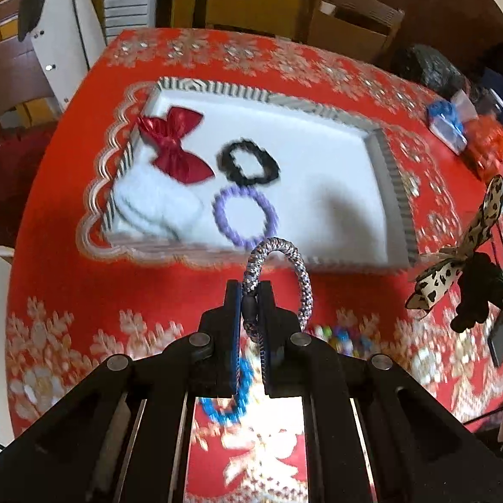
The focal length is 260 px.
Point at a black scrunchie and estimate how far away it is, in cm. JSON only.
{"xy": [224, 159], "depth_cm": 28.4}
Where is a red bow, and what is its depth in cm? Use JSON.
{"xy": [182, 165], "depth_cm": 25.7}
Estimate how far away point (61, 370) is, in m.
0.17
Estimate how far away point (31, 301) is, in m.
0.18
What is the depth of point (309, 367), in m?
0.06
